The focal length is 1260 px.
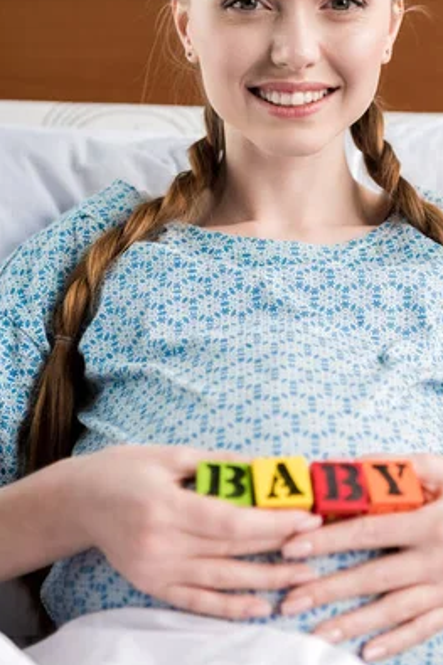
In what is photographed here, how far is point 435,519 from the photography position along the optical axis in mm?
896

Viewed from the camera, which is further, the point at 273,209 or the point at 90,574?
the point at 273,209

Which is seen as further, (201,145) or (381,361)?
(201,145)

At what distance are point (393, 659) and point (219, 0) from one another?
594 mm

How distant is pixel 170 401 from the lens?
1055mm

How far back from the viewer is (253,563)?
90cm

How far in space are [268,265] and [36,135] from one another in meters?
0.47

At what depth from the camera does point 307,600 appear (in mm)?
890

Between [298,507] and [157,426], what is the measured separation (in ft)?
0.67

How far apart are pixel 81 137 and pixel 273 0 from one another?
1.60ft

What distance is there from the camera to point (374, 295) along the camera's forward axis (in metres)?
1.14

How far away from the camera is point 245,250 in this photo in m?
1.18

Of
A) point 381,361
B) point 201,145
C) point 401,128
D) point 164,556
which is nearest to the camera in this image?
point 164,556

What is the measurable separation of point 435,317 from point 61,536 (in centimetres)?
40

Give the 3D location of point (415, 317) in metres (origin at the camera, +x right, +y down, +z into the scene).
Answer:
(0.17, -0.01, 1.13)

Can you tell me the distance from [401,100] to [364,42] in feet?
2.60

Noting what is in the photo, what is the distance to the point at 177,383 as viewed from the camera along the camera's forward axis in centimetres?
106

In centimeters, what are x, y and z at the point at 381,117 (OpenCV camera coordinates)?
(17, -23, 132)

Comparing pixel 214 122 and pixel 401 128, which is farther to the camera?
pixel 401 128

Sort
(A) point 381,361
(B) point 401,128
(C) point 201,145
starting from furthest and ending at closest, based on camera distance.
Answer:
1. (B) point 401,128
2. (C) point 201,145
3. (A) point 381,361

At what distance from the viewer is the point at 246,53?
111 cm

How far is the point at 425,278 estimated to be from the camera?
1155mm

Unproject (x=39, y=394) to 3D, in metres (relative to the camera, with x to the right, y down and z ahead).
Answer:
(-0.17, 0.06, 1.16)
